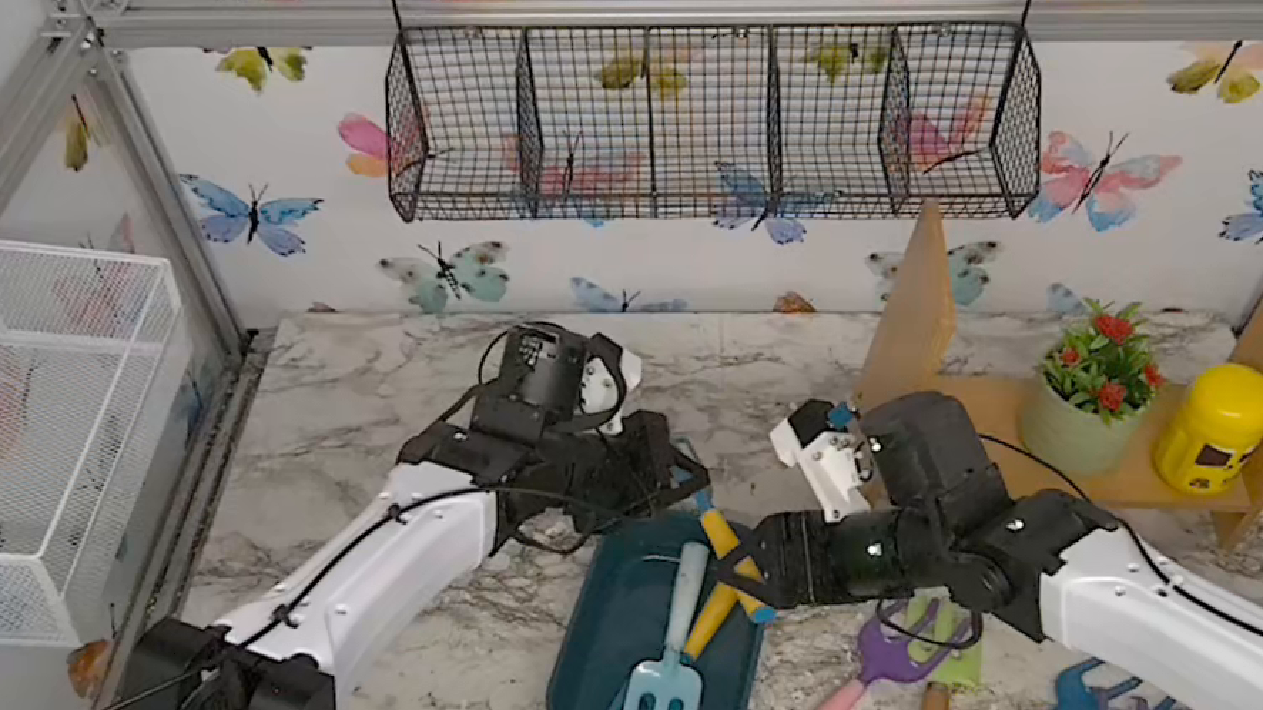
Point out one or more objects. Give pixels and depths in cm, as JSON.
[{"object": "potted red flower plant", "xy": [1106, 341], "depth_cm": 90.1}, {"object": "yellow canister", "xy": [1226, 411], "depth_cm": 92.1}]
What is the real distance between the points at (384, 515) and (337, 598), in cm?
7.2
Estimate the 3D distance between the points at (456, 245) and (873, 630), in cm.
62.1
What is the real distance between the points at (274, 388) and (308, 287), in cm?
12.5
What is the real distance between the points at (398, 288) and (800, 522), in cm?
68.6
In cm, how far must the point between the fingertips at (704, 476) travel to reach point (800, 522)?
15.8
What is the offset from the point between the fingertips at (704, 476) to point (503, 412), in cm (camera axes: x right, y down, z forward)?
-13.5, -4.8, -16.6
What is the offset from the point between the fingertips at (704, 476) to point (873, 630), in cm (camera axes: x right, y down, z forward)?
15.5, 14.4, 10.3
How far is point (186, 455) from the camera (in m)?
1.191
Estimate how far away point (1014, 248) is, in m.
1.202
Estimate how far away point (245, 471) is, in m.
1.112
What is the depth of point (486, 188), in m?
0.999
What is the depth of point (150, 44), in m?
0.985
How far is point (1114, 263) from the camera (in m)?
1.182
